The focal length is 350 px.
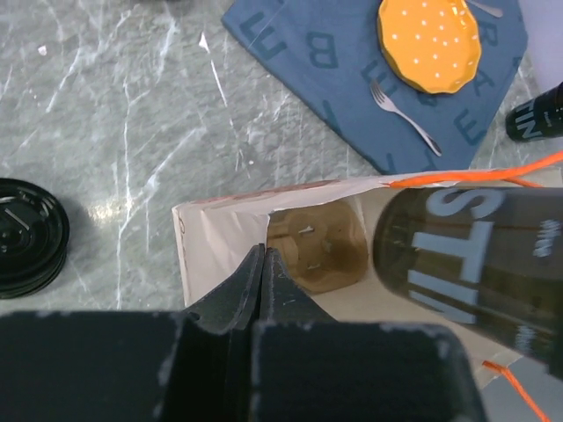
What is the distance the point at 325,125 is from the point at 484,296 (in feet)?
1.219

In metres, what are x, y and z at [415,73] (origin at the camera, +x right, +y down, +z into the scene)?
(0.208, -0.215, 0.526)

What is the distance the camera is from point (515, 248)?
136 millimetres

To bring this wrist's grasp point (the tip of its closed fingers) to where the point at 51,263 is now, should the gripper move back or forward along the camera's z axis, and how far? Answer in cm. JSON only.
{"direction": "forward", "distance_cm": 14.3}

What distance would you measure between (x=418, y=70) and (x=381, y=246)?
441mm

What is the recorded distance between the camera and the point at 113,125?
1.274 feet

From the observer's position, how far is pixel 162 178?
1.318 ft

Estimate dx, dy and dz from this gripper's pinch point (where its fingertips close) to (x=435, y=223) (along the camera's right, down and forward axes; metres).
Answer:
(0.081, -0.013, 0.016)

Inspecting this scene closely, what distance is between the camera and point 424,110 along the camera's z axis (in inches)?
21.10

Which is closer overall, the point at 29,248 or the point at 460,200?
the point at 460,200

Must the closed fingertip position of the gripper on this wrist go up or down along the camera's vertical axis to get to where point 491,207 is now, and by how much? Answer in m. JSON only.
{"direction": "up", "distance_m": 0.020}

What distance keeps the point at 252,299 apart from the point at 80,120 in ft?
1.251

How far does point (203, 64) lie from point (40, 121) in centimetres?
19.4

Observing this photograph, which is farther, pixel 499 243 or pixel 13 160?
pixel 13 160

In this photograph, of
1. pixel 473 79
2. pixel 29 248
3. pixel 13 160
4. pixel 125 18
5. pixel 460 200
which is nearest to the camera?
pixel 460 200

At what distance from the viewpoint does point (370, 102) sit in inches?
19.68

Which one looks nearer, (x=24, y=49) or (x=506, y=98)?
(x=24, y=49)

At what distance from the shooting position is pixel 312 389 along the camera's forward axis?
0.097ft

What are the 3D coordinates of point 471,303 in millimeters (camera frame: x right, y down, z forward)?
(84, 40, 150)

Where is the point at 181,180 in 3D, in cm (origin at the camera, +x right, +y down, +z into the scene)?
(-11.7, -3.9, 40.9)

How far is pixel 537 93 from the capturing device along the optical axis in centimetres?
64.1

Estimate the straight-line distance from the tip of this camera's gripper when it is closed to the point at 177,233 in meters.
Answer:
0.271

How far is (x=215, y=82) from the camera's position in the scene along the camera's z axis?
0.433 metres

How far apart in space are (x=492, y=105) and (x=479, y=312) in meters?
0.569

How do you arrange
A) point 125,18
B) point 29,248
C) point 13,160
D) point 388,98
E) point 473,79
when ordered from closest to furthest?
point 29,248, point 13,160, point 125,18, point 388,98, point 473,79

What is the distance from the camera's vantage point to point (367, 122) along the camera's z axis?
49.4cm

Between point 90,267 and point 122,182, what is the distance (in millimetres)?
99
